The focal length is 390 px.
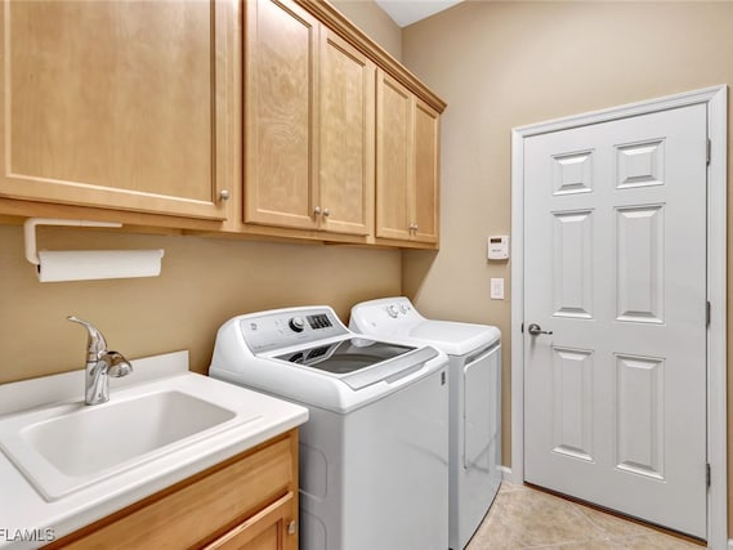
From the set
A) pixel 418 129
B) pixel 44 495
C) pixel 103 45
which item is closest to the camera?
pixel 44 495

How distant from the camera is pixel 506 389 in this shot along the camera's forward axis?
230 centimetres

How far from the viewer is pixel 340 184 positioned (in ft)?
5.52

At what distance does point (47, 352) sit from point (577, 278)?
2279mm

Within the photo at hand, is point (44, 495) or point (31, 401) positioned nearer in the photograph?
point (44, 495)

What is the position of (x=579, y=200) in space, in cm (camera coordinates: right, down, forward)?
(114, -40, 206)

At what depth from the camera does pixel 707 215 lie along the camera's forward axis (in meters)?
1.74

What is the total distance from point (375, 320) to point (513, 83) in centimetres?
161

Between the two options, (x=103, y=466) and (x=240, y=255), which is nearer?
(x=103, y=466)

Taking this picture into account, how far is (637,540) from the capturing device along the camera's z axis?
182 cm

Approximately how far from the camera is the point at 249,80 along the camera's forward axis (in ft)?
4.15

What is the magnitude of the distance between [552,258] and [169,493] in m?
2.04

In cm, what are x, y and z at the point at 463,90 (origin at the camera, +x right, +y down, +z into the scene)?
(61, -117, 245)

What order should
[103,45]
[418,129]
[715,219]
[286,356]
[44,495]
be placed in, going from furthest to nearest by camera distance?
1. [418,129]
2. [715,219]
3. [286,356]
4. [103,45]
5. [44,495]

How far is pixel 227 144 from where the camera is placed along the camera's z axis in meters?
1.21

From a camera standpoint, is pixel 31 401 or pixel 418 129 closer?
pixel 31 401

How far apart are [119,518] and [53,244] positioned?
82cm

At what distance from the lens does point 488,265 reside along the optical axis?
2364 mm

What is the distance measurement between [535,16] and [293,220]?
6.32ft

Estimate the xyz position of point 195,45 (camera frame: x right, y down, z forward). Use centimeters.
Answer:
(-49, -66, 113)

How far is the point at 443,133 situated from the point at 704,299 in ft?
5.51

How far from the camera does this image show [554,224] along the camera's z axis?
7.01ft

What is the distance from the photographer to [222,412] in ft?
3.71
